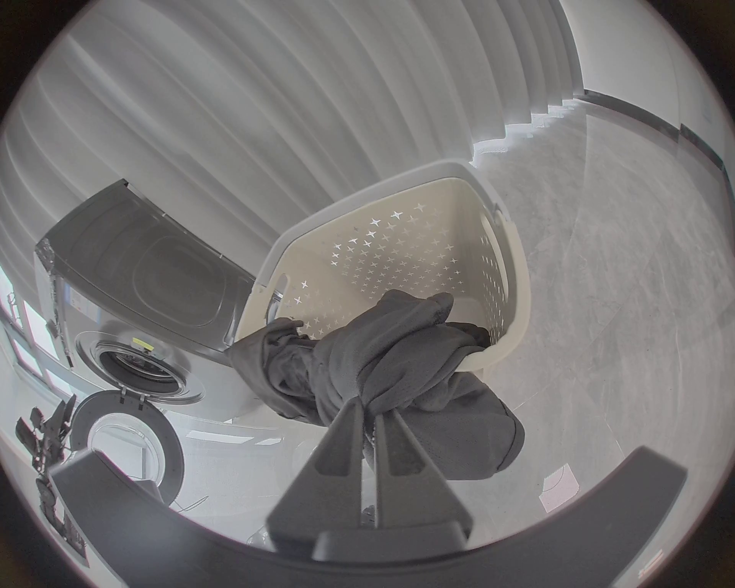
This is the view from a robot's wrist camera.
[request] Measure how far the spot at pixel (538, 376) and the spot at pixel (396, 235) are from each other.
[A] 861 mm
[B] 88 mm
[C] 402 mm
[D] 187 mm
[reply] C
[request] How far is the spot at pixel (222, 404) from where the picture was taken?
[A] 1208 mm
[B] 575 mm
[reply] B
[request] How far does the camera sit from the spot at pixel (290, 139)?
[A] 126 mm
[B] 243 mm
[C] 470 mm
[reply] C
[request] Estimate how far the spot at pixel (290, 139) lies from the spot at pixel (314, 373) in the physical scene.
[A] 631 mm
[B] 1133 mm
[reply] A
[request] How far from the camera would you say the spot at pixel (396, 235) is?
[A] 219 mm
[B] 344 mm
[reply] B
